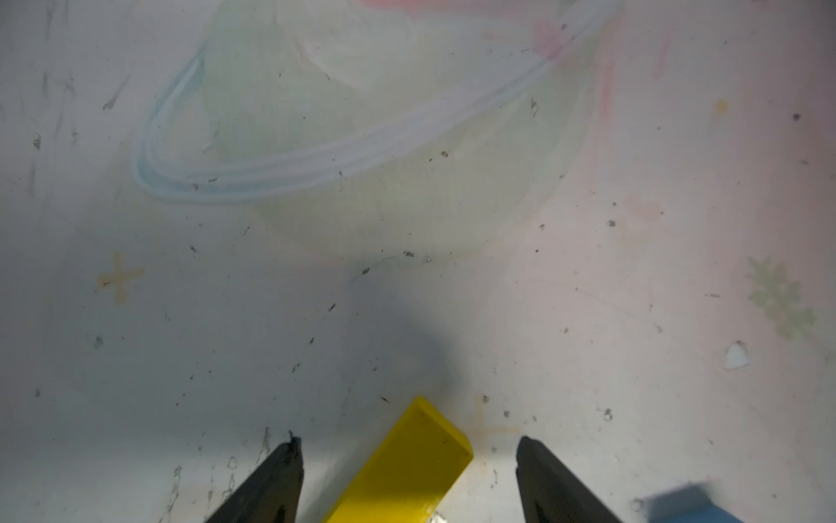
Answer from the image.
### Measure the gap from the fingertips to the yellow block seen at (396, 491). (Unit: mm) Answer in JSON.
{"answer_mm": 38}

